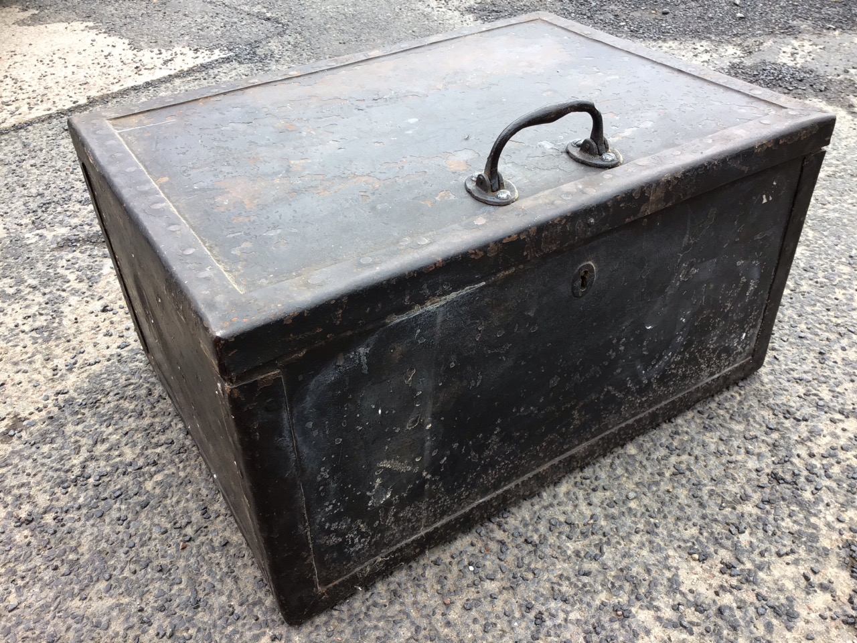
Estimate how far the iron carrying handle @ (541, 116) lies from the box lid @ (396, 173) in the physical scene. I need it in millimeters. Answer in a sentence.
The segment joining the box lid @ (396, 173) and the iron carrying handle @ (541, 116) has a length of 112 millimeters.
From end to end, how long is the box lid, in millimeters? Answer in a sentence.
The object referred to as the box lid is roughly 506 millimeters long.
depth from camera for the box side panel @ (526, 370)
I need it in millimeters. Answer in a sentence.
The box side panel @ (526, 370) is at a depth of 836 millimeters.
